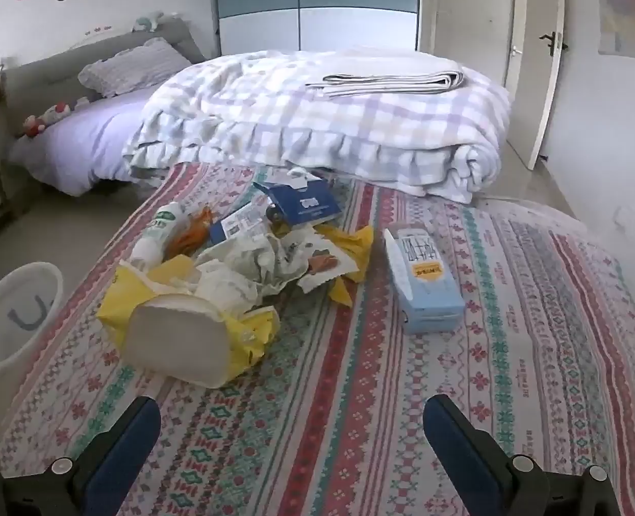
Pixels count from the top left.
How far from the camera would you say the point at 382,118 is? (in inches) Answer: 14.8 in
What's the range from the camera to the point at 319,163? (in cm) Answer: 39.5 cm
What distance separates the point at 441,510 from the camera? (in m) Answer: 0.140 m
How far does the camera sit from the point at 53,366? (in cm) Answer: 20.0 cm
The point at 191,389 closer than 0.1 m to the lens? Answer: no
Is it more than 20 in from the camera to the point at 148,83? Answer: yes
